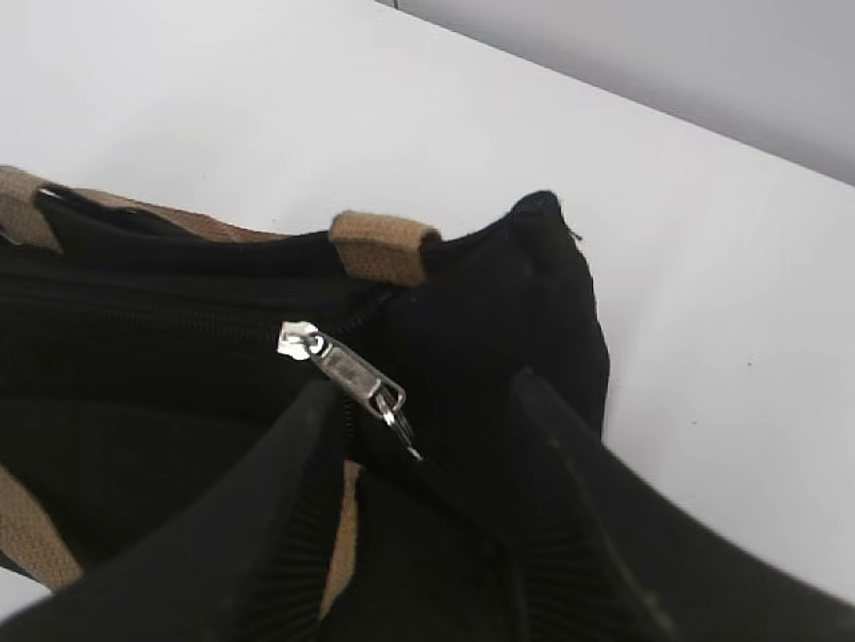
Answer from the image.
Question: Could you work out the full three-part move from my fingertips to the zipper @ (202, 323)? In mm, please. No need to be exact. Use a full sentence.
Answer: The move that takes the tool tip to the zipper @ (202, 323), in its own frame, is 51 mm to the left, 5 mm up and 38 mm forward.

